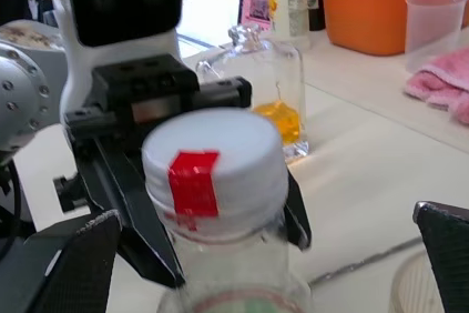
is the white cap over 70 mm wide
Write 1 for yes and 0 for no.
0
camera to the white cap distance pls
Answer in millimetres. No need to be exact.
95 mm from the camera.
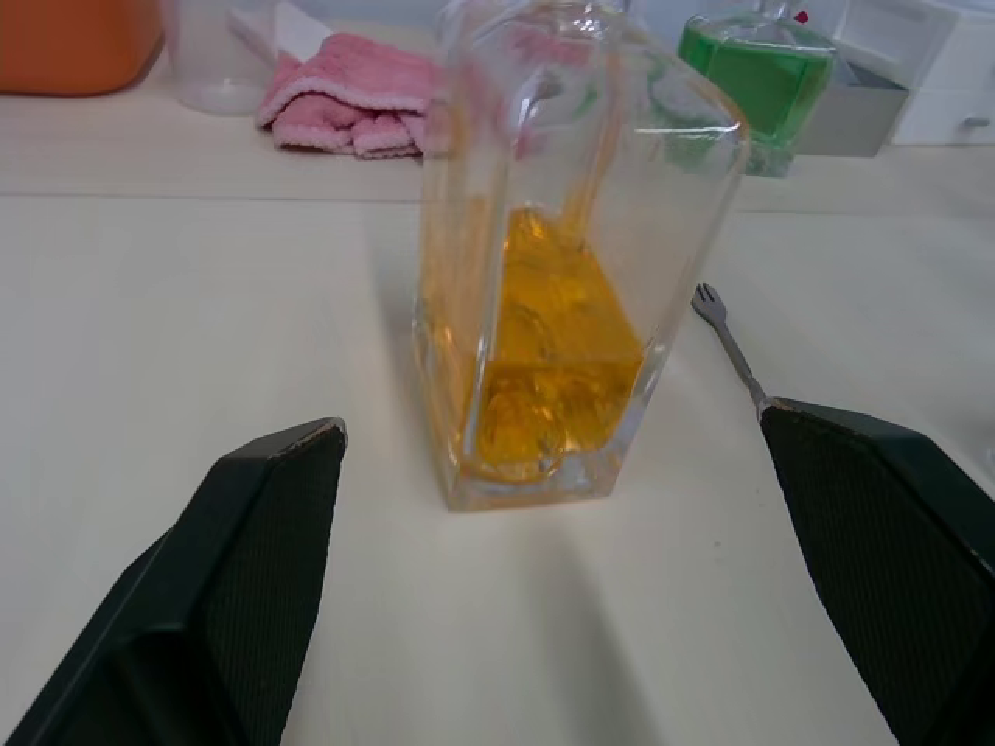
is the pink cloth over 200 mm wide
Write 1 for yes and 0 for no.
0
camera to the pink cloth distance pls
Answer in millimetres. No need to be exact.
361 mm from the camera.
